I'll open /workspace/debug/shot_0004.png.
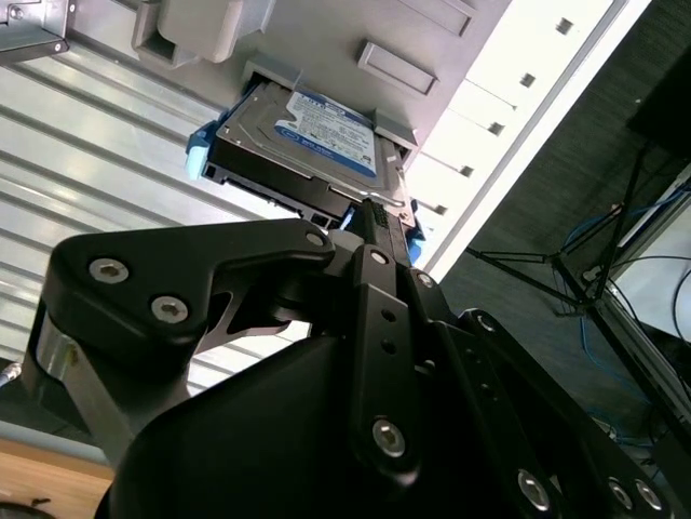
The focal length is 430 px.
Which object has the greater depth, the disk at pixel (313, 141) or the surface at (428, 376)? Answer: disk at pixel (313, 141)
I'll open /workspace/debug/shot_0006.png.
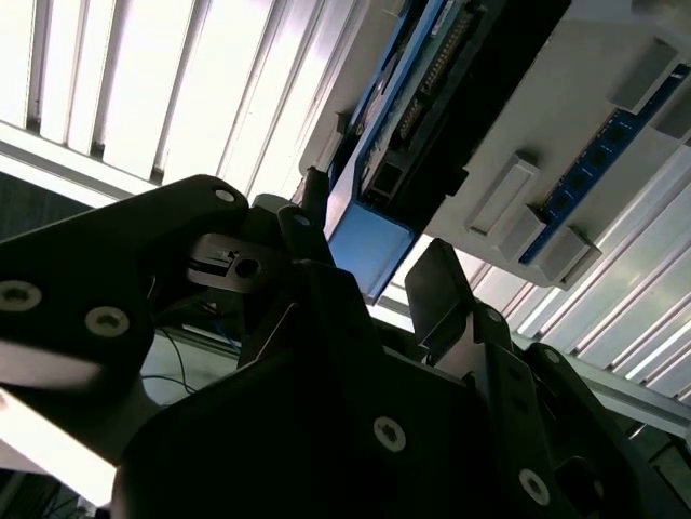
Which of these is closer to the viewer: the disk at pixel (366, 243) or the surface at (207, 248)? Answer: surface at (207, 248)
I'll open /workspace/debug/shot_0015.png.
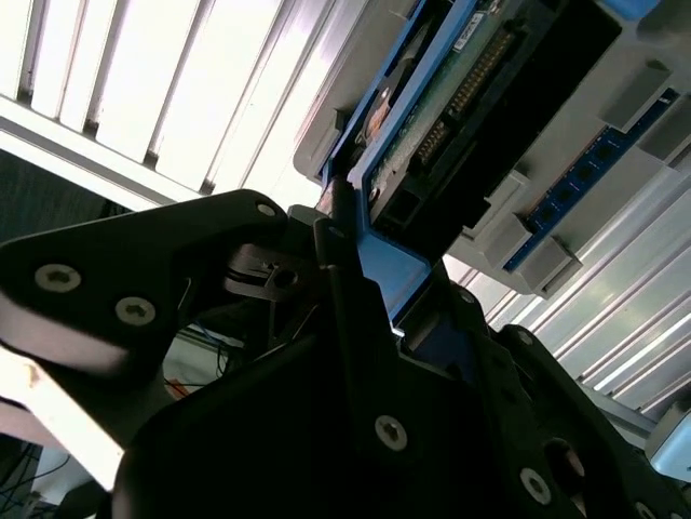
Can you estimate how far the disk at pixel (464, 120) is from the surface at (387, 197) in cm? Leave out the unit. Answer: 2.8
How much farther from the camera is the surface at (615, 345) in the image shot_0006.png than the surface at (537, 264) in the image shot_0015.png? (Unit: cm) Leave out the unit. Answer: 5.2
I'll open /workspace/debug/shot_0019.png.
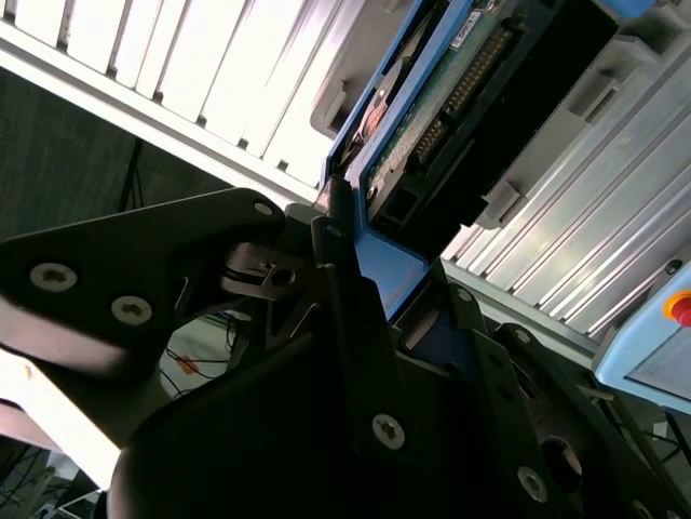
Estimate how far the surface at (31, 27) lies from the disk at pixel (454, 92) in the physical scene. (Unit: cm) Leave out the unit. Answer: 37.8
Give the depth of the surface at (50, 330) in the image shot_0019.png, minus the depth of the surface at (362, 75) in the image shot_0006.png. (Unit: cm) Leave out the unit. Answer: -18.0
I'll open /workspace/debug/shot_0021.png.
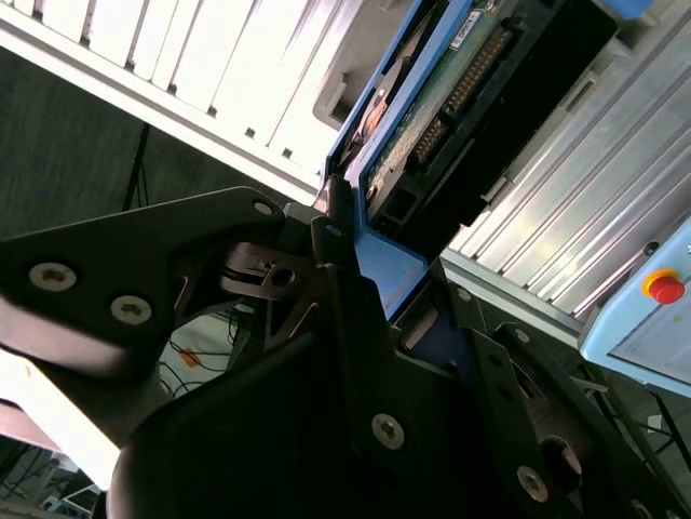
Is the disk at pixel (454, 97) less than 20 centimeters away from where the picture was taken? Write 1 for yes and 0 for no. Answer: 1
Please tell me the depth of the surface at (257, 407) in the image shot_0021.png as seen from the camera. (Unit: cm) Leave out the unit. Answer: 6.7
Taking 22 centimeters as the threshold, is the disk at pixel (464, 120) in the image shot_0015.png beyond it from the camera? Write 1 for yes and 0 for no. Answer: 0
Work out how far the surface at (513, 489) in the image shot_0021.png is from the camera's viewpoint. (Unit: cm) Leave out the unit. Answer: 6.8
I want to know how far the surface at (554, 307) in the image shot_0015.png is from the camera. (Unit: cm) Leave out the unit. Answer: 33.9
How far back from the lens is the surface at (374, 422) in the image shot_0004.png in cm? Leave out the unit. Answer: 6.6
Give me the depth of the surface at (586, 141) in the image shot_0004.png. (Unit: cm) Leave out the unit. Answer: 113.0
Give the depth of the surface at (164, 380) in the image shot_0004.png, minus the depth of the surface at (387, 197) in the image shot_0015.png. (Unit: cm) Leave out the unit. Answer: -4.4
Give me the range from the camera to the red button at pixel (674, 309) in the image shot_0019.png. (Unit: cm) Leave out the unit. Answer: 41.5
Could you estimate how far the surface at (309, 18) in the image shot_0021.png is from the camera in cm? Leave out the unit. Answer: 36.1
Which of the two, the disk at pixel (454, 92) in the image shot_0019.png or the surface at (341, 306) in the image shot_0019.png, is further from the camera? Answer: disk at pixel (454, 92) in the image shot_0019.png
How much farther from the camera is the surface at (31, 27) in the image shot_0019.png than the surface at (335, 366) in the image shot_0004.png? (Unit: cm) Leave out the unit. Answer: 25.0
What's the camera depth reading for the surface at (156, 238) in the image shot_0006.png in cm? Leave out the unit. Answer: 8.4
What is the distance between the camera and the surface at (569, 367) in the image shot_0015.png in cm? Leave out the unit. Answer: 37.3
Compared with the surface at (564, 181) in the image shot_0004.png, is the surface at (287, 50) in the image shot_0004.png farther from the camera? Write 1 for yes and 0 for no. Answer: 0
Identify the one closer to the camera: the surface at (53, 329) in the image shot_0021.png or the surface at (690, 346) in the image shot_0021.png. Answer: surface at (53, 329) in the image shot_0021.png
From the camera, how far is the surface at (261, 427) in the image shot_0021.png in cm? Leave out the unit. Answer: 6.4
